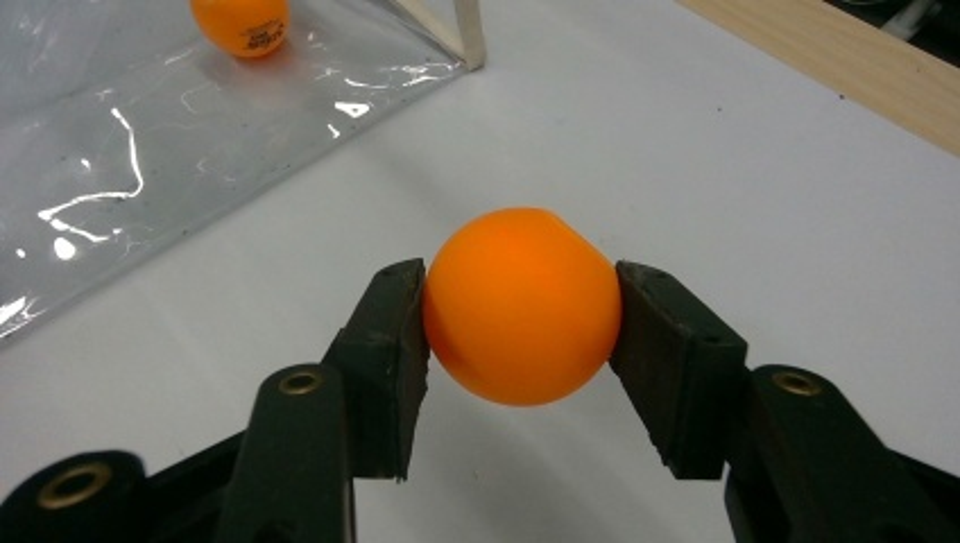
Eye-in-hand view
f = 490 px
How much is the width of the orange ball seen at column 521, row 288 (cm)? about 3.3 cm
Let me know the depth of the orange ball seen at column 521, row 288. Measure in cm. about 7.4 cm
